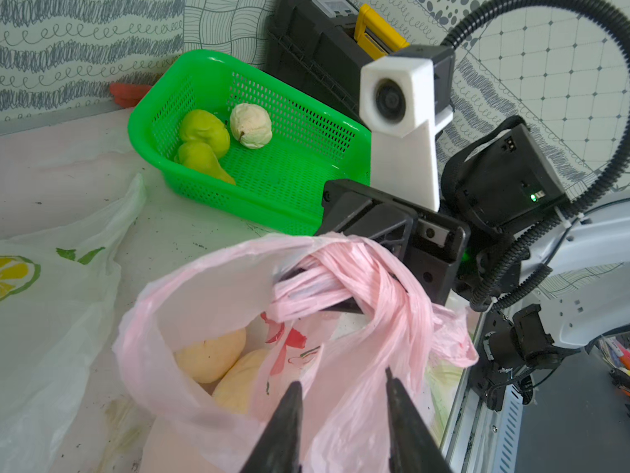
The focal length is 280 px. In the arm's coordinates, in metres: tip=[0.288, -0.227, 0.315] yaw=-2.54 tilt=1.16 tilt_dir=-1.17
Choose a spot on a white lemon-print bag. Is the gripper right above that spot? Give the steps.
White lemon-print bag: pixel (36, 284)
Where the gripper would land: (232, 441)
Gap right in the picture ≈ -0.204 m
Gap up in the picture ≈ 0.102 m
Picture right, in the arm's axes = (cos(yaw), sin(yaw)) = (cos(-2.54), sin(-2.54)) = (-0.824, -0.566)
Picture up, in the arm's axes = (-sin(yaw), cos(yaw)) = (0.566, -0.824)
Move = gap right * picture right + gap up * picture up = -0.204 * (-0.824, -0.566) + 0.102 * (0.566, -0.824) = (0.226, 0.031) m
Goal = tip + move = (0.288, -0.227) + (0.226, 0.031) = (0.514, -0.196) m
Distance to move = sqrt(0.226^2 + 0.031^2) = 0.228 m
Lined up (within 0.02 m)? 0.228 >= 0.02, so no
